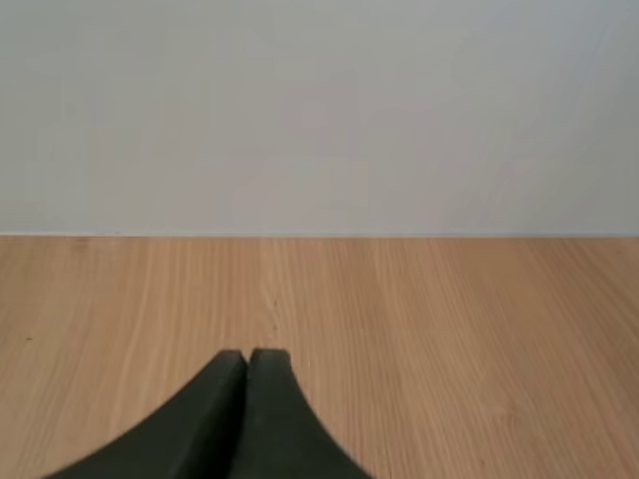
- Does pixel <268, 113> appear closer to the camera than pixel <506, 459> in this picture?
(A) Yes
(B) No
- (B) No
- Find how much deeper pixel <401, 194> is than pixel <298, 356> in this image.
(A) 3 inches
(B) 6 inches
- (A) 3 inches
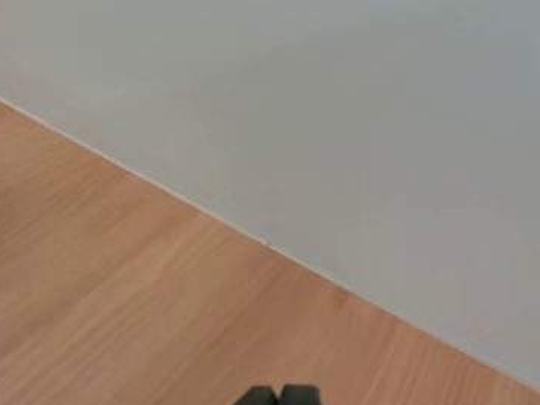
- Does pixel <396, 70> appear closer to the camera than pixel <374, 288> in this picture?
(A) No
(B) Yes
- (B) Yes
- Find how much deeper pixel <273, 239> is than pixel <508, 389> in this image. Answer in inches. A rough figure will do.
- 3 inches
